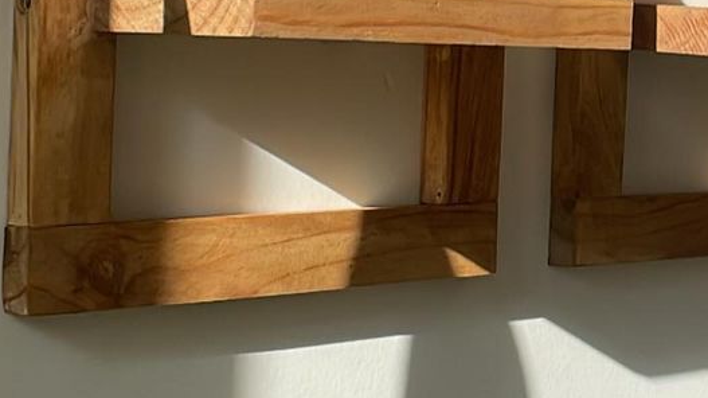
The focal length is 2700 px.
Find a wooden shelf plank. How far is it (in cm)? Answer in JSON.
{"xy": [358, 12], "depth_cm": 115.0}
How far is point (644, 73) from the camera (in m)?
1.465
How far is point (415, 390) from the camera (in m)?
1.364
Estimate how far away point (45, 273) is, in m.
1.209
